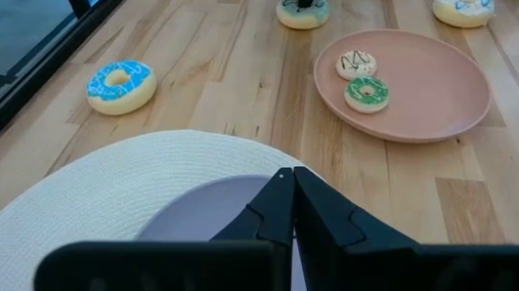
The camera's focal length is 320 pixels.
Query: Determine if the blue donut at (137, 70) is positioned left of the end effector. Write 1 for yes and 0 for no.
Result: 1
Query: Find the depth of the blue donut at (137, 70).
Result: 392 mm.
